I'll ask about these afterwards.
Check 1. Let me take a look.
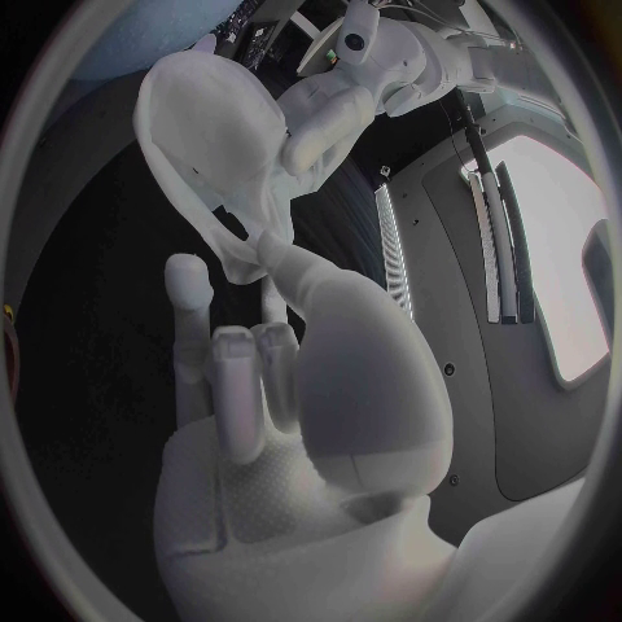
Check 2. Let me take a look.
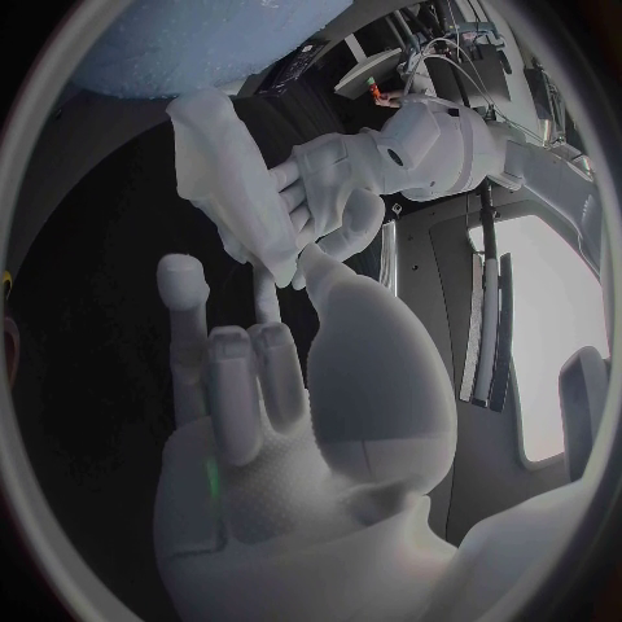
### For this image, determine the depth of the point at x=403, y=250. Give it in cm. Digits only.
205

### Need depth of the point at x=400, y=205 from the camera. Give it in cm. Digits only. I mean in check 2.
236

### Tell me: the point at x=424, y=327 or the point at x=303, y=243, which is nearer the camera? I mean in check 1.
point at x=303, y=243

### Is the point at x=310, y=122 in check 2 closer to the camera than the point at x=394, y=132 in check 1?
yes

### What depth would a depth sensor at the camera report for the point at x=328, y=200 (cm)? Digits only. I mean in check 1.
119

